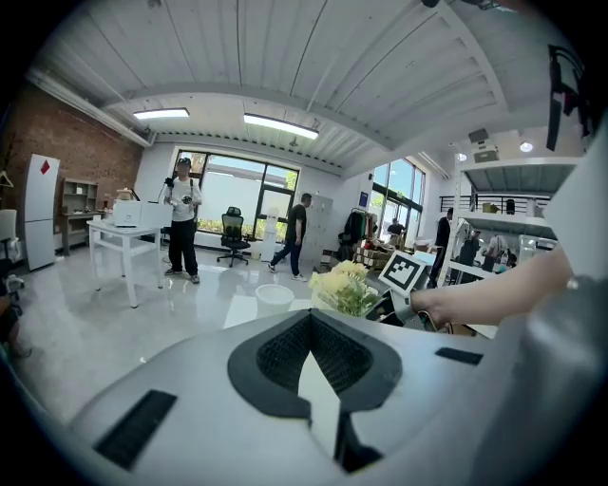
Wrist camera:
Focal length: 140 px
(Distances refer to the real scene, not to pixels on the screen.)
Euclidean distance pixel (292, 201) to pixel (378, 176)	321.4 centimetres.
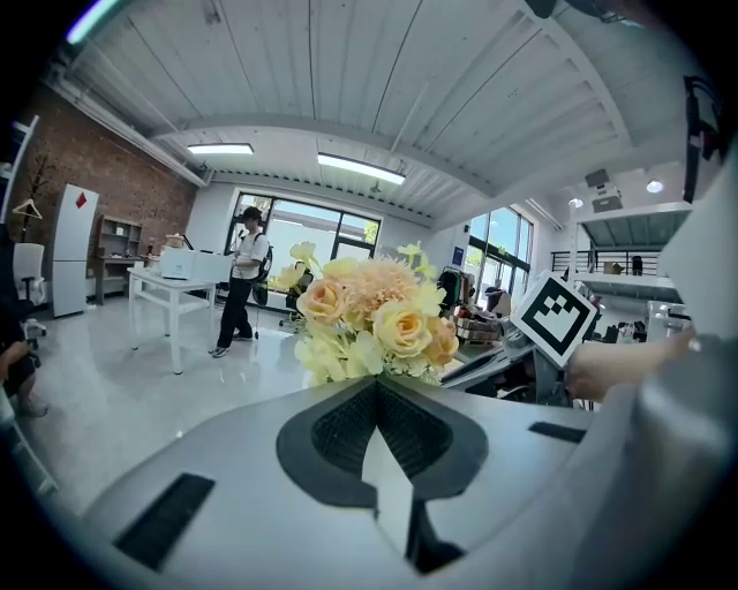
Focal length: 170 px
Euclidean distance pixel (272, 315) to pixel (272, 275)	98.2 centimetres.
